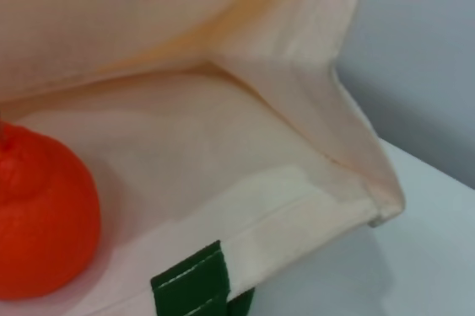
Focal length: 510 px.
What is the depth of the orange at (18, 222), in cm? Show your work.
Actual size ≈ 8.6 cm
Edge pixels: (18, 126), (18, 299)
Size in the image = 299 − 126 = 173 px
Depth = focal length × actual size / size in the image = 510 × 8.6 / 173 = 25.4 cm
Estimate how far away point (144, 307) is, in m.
0.260
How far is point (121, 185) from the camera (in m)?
0.305
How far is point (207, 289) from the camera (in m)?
0.241
